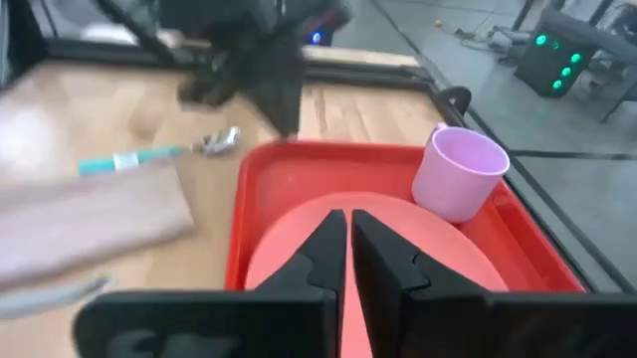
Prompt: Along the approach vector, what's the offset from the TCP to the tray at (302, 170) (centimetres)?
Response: 31.4 cm

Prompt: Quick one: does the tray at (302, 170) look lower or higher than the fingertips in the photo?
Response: higher

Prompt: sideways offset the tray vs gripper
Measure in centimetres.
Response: left: 3.3 cm

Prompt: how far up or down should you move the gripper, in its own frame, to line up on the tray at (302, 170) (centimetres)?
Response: down: 8.7 cm

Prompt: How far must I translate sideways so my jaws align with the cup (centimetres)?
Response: right: 14.8 cm

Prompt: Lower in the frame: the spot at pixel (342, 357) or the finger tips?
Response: the spot at pixel (342, 357)

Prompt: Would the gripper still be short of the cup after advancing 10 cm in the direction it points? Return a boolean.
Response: true

